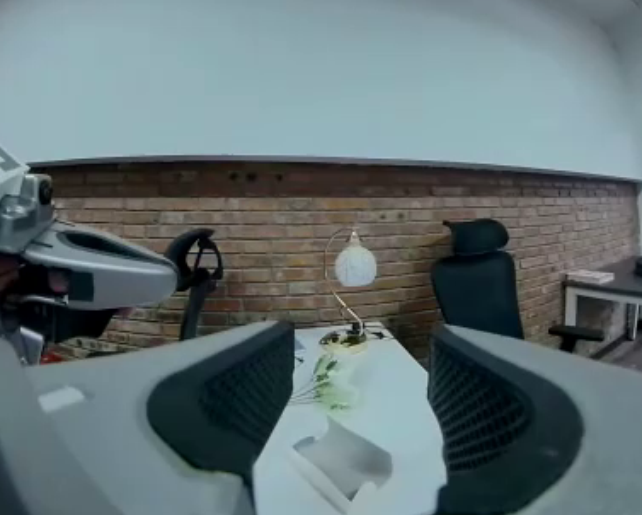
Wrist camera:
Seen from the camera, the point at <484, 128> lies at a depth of 0.947 metres.
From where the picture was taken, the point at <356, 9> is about 0.844 metres away.
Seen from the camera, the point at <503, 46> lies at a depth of 0.910 metres.
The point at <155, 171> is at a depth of 1.006 metres.
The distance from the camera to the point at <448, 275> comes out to 0.923 metres.
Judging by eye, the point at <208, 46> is 0.828 metres from the camera.
